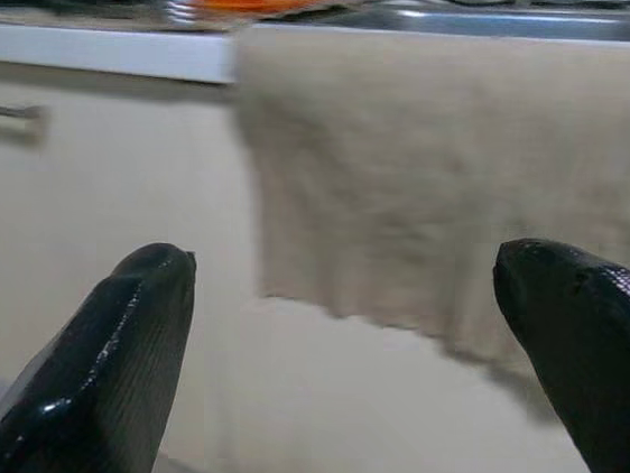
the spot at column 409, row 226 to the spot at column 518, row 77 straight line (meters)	0.126
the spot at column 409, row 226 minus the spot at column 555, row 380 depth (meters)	0.261
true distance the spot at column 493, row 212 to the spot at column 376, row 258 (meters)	0.105
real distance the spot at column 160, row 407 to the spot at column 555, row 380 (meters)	0.072
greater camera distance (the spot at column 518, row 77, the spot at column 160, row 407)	spot at column 518, row 77
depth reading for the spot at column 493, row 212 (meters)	0.312
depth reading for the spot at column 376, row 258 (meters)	0.378
